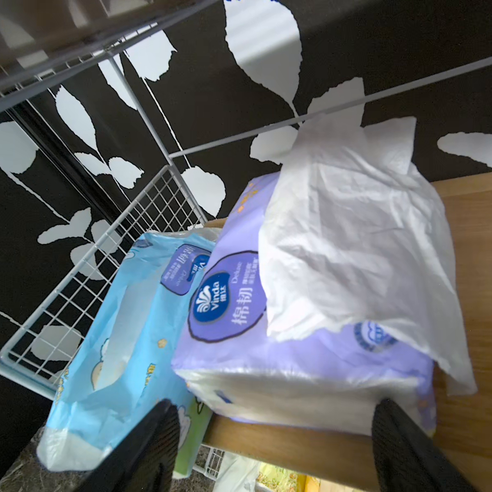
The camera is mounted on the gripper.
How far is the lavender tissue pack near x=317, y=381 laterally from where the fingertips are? right: 16 millimeters
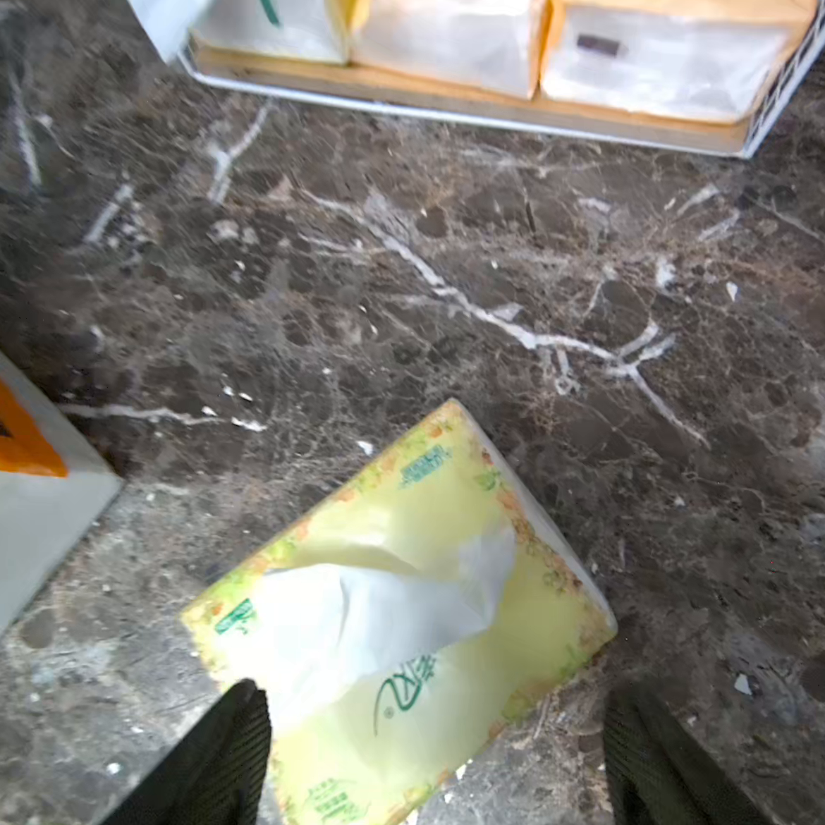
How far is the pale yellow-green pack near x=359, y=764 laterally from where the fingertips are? left: 22 millimeters
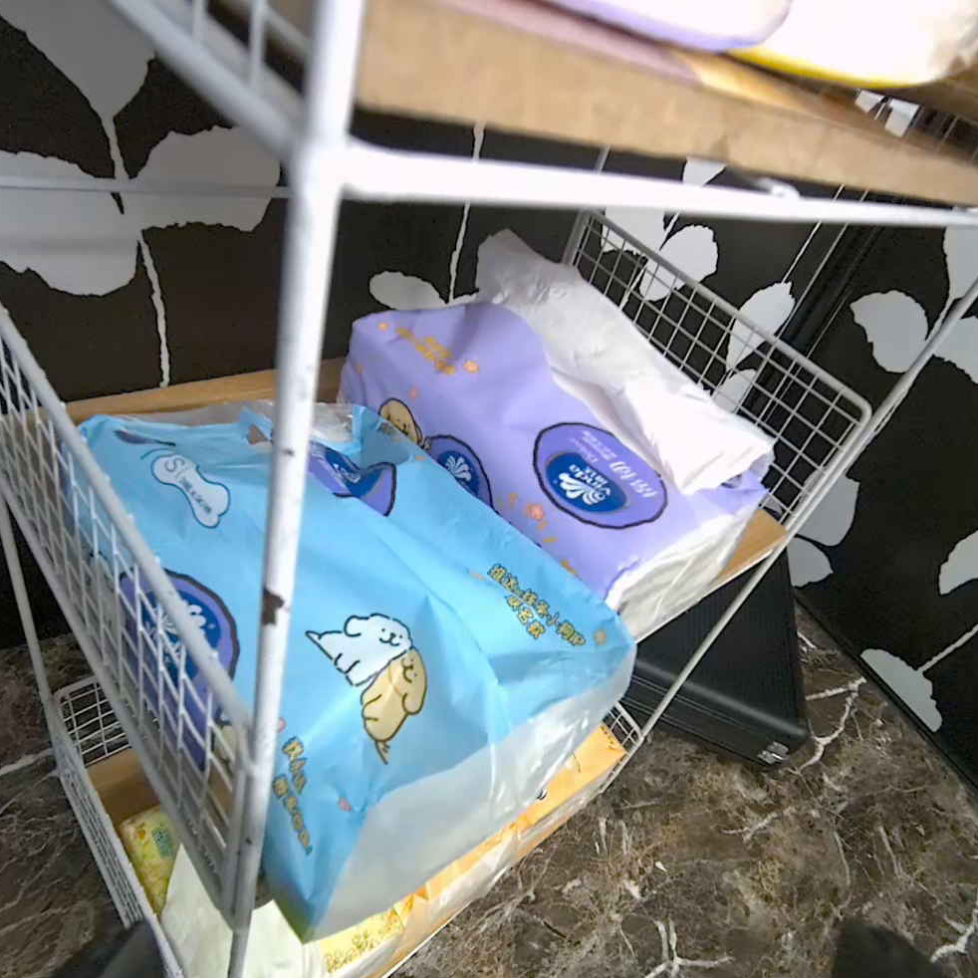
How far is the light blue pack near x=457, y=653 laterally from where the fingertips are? left: 12 millimeters
